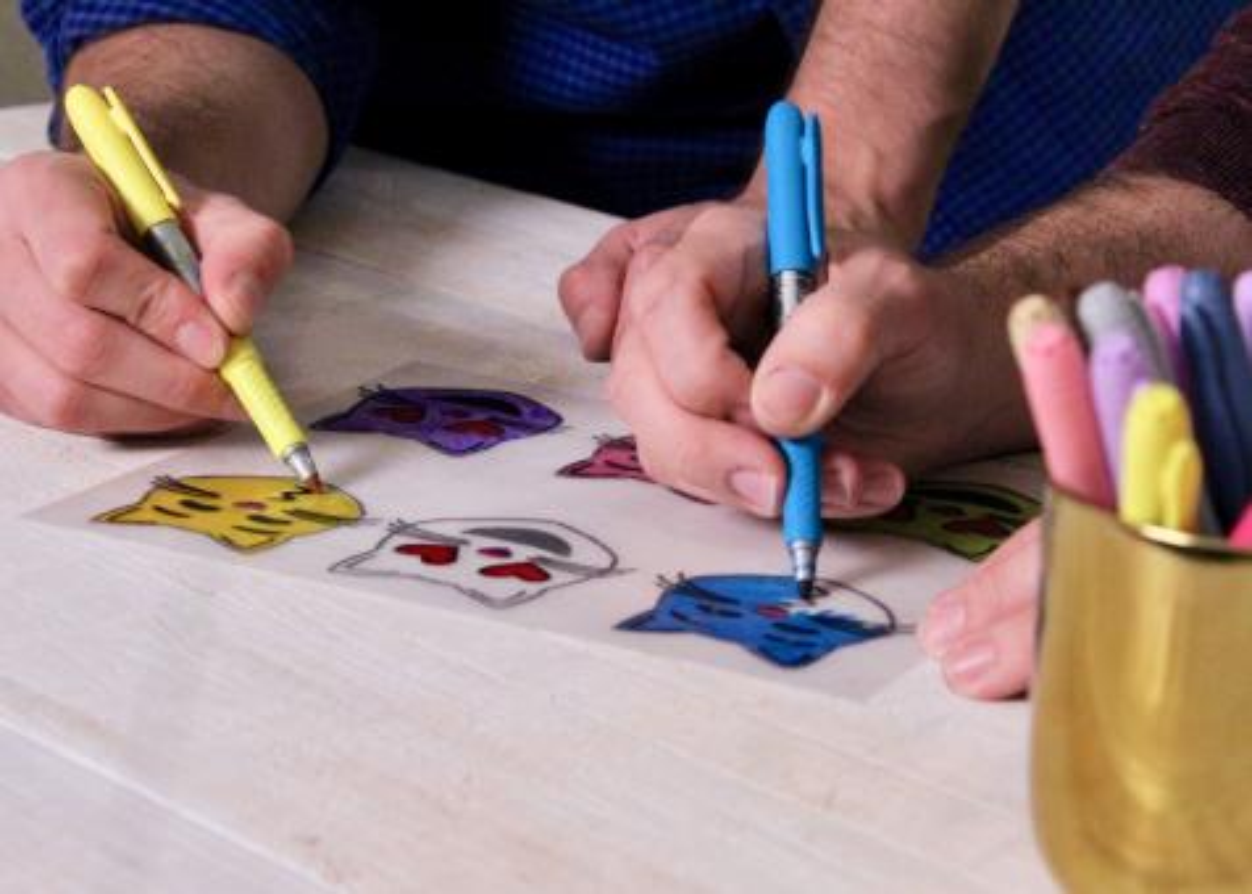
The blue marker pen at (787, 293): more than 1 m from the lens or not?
no
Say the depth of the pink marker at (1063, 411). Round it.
approx. 0.63 m
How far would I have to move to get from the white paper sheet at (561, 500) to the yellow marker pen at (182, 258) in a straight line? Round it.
approx. 0.14 m
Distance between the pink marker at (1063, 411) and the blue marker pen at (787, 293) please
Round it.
approx. 0.23 m
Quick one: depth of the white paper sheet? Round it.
approx. 0.86 m
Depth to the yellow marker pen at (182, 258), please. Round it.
approx. 0.91 m
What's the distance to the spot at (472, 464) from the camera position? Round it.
approx. 0.89 m
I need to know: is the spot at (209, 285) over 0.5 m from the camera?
yes
